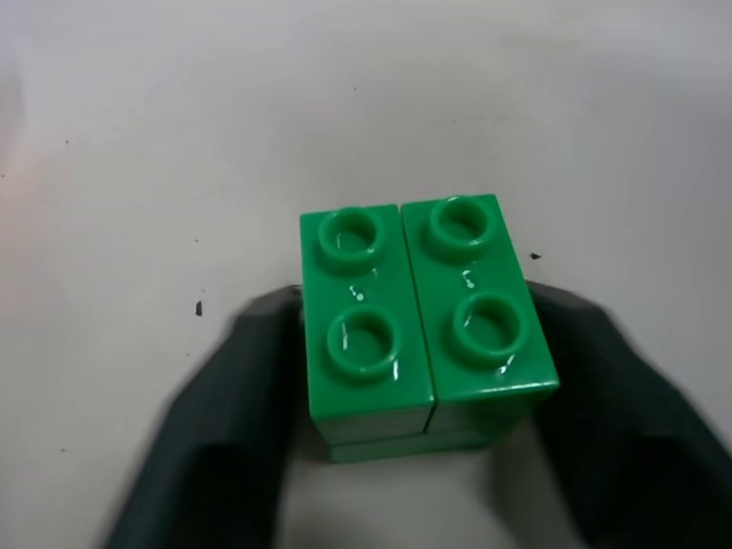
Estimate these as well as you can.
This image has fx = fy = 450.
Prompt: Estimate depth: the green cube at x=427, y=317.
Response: Depth: 7.3 centimeters.

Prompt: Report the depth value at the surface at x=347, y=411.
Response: Approximately 6.6 centimeters.

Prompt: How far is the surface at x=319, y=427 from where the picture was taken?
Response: Approximately 7.1 centimeters.

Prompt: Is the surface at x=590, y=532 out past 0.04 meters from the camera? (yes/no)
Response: Yes.

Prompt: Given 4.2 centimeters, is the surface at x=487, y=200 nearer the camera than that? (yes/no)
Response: No.

